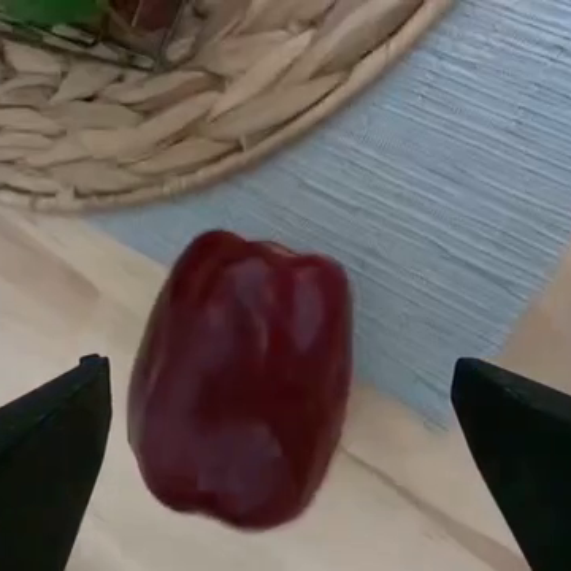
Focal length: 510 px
**For my lab report, what is the width of the dark red fruit at [243, 378]? I need it in cm.**
6.2

**Kindly provide the distance between the dark red fruit at [243, 378] and the grey mat at [500, 175]. I need it in cm.**
10.7

**Tell me how far into the scene the grey mat at [500, 175] sits, measured from the camera. I need it in cm.**
16.5

